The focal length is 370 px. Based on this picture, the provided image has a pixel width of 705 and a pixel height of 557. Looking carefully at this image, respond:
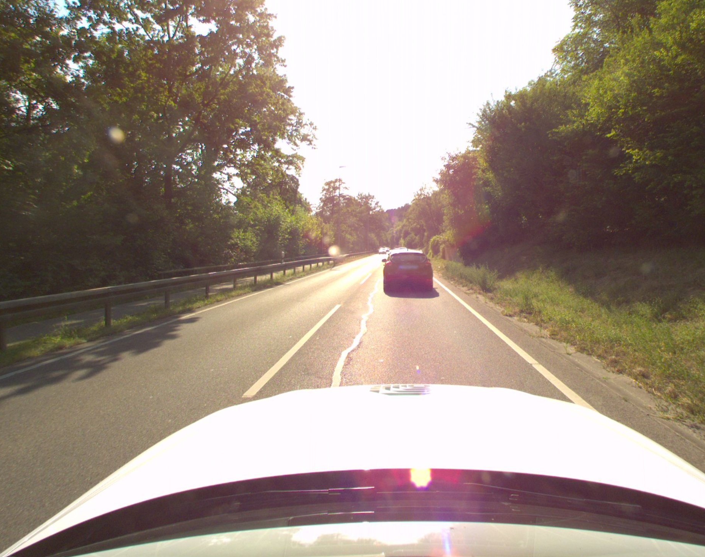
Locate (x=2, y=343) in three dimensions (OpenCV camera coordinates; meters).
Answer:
(-5.37, 0.95, 6.56)

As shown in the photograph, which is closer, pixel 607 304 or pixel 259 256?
pixel 607 304

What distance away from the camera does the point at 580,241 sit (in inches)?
468

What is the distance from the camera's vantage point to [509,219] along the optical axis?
2001 centimetres

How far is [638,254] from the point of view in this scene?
896cm

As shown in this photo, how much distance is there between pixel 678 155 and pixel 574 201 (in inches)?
189

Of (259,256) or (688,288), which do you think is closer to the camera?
(688,288)

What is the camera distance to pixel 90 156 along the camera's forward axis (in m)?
9.66

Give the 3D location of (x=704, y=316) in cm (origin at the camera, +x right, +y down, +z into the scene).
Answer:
(536, 59, 511)

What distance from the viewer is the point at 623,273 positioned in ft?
26.5

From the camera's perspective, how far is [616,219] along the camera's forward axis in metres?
10.3

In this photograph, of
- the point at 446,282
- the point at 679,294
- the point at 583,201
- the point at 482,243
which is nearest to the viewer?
the point at 679,294

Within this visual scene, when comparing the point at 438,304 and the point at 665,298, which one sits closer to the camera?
the point at 665,298

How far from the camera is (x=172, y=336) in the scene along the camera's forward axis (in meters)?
7.20

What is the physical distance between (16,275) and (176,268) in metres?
6.03

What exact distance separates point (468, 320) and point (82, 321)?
28.5 feet

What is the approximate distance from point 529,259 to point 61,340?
14520 millimetres

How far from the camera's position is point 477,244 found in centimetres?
2284

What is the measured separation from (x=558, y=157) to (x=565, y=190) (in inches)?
44.6

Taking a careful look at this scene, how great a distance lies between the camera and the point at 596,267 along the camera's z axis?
937cm

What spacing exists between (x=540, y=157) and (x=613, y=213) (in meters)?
3.49

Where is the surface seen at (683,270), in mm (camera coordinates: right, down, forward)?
(6530, -139, 6584)

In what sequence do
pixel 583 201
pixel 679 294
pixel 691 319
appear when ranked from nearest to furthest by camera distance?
1. pixel 691 319
2. pixel 679 294
3. pixel 583 201
